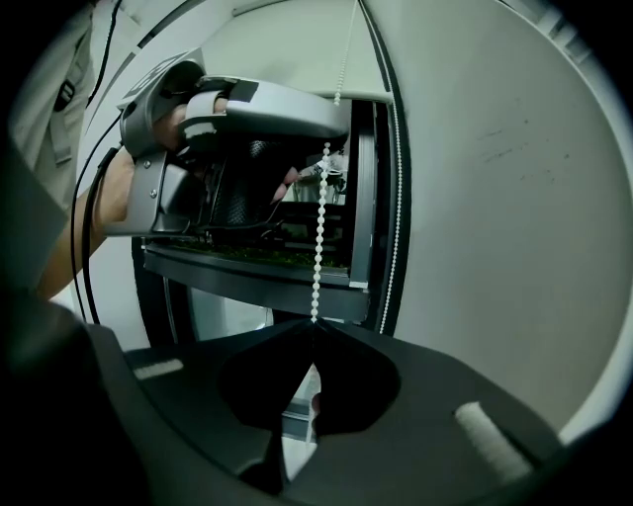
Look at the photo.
Identify whichever of the spot at pixel column 261, row 289 and the spot at pixel column 221, row 170 lies farther from the camera. Use a full sentence. -> Of the spot at pixel column 261, row 289 and the spot at pixel column 221, row 170, the one sitting further away is the spot at pixel column 261, row 289.
How far from the camera would you say the spot at pixel column 406, row 201 is (centimetres)? Use a full sentence. -> The distance from the camera to the spot at pixel column 406, row 201 comes out to 20.7 centimetres.
depth of the spot at pixel column 278, row 293
Use centimetres. Use a full sentence. -> The photo places the spot at pixel column 278, row 293 at a depth of 29.0 centimetres.
What's the distance from my viewpoint to the spot at pixel column 350, row 307 (centimetres)? Use a full sentence. -> The estimated depth of the spot at pixel column 350, row 307 from the camera is 27.9 centimetres.
